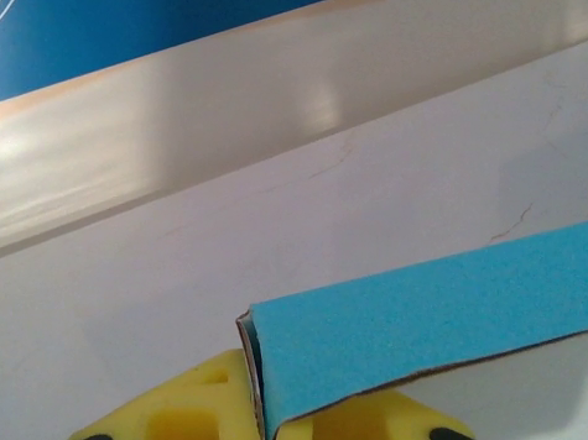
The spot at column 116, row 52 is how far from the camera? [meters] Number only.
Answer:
0.418
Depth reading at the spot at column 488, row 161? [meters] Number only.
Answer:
0.395
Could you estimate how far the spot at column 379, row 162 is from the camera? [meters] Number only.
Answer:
0.431
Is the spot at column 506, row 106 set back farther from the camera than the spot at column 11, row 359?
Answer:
Yes
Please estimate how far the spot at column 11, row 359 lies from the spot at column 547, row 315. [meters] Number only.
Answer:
0.337
